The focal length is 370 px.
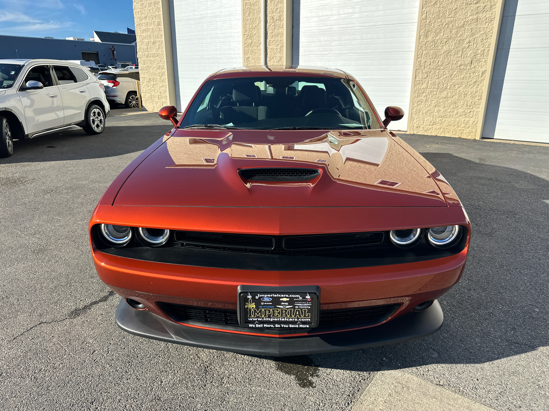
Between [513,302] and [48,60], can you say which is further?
[48,60]

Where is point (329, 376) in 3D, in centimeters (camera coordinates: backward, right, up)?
(-190, 28, -87)

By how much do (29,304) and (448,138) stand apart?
9.03 meters

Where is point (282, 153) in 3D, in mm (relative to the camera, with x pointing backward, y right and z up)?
(-2162, 49, 303)

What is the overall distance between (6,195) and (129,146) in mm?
3374

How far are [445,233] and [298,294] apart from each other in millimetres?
780

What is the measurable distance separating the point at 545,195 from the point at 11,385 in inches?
226

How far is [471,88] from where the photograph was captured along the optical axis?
8.61m

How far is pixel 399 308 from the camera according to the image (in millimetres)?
1754

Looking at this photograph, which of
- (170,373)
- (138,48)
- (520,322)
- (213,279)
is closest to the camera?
(213,279)

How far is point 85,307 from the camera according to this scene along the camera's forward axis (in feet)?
8.14

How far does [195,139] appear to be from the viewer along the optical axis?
101 inches

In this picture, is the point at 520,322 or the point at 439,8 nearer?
the point at 520,322

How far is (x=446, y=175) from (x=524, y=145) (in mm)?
4043

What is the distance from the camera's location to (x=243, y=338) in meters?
1.73

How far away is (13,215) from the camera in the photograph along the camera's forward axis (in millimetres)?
4113

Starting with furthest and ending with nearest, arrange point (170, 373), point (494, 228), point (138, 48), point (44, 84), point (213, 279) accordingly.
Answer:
point (138, 48) > point (44, 84) > point (494, 228) > point (170, 373) > point (213, 279)

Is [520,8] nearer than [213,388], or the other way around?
[213,388]

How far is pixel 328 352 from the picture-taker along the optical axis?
1693mm

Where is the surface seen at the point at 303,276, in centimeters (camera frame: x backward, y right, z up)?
(-158, 12, -30)

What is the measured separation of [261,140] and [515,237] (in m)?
2.72

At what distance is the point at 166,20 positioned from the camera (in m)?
13.3

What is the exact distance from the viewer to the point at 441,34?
28.5 feet
